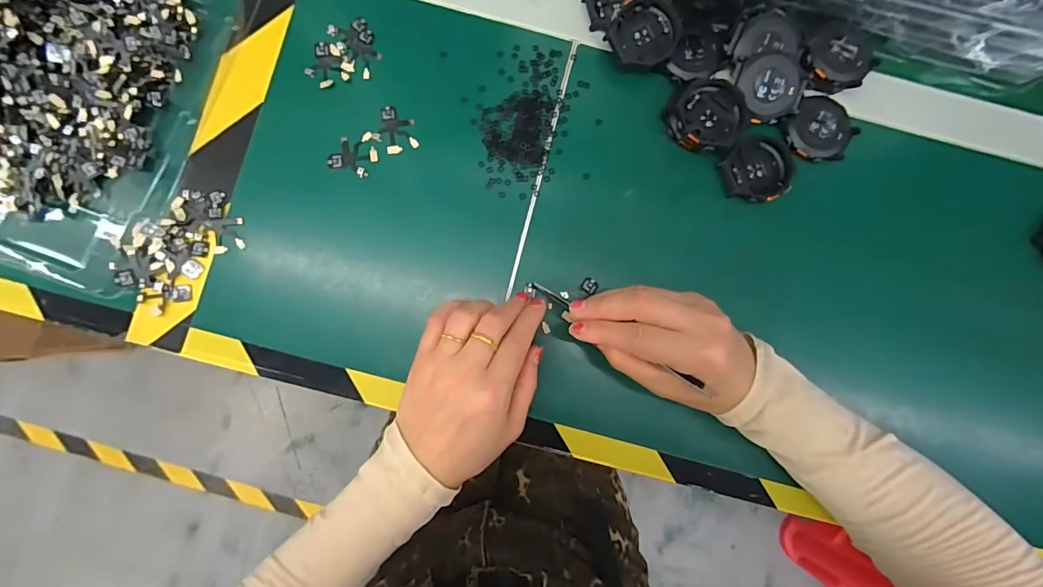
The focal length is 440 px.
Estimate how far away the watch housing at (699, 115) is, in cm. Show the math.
Edge pixels: (661, 115), (748, 115)
Real size ~ 6.4 cm
Apparent size = 748 - 661 = 87 px
Depth = focal length * real size / apparent size = 440 * 6.4 / 87 = 32.4 cm
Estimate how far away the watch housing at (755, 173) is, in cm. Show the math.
Edge pixels: (716, 166), (795, 166)
Real size ~ 5.9 cm
Apparent size = 795 - 716 = 79 px
Depth = focal length * real size / apparent size = 440 * 5.9 / 79 = 32.9 cm
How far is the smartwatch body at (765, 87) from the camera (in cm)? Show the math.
Edge pixels: (753, 55), (785, 115)
Real size ~ 4.9 cm
Apparent size = sqrt((785 - 753)**2 + (115 - 55)**2) = 68 px
Depth = focal length * real size / apparent size = 440 * 4.9 / 68 = 31.7 cm
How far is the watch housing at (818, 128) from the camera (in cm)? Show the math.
Edge pixels: (785, 129), (859, 129)
Real size ~ 5.5 cm
Apparent size = 859 - 785 = 74 px
Depth = focal length * real size / apparent size = 440 * 5.5 / 74 = 32.7 cm
